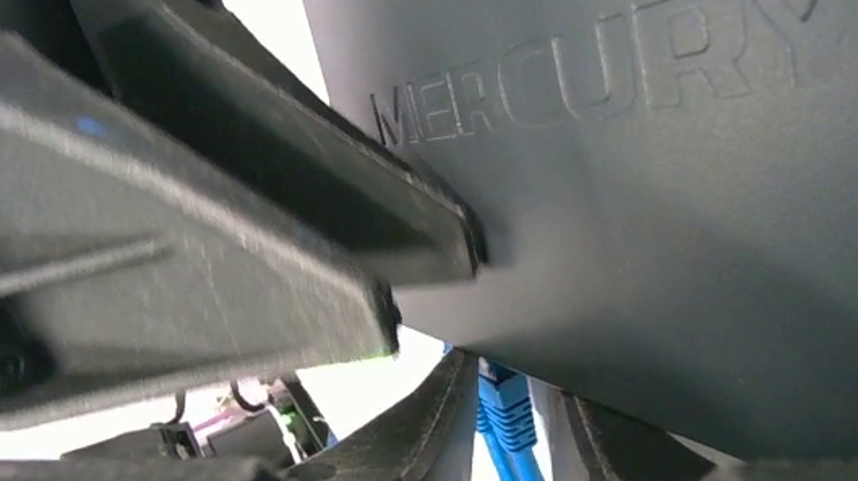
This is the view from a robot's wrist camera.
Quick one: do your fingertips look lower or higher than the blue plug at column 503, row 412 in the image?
Higher.

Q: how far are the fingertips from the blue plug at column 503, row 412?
Roughly 1.8 cm.

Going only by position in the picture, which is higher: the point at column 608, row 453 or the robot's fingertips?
The robot's fingertips.

